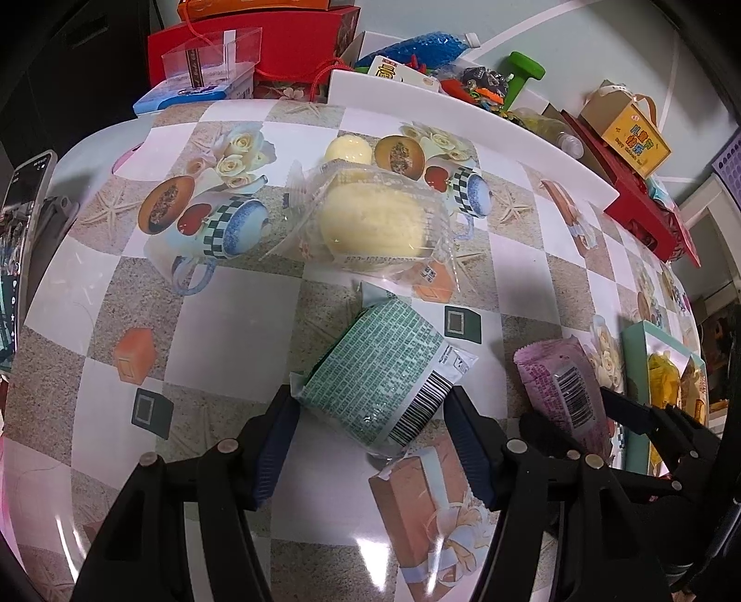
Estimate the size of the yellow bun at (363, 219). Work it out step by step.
Real span ≈ 5.0 cm
Opposite edges: (319, 217), (425, 222)
Apparent span = √((425 - 319)² + (222 - 217)²) = 106 px
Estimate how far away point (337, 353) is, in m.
0.112
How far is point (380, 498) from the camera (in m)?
0.114
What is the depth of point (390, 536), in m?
0.107
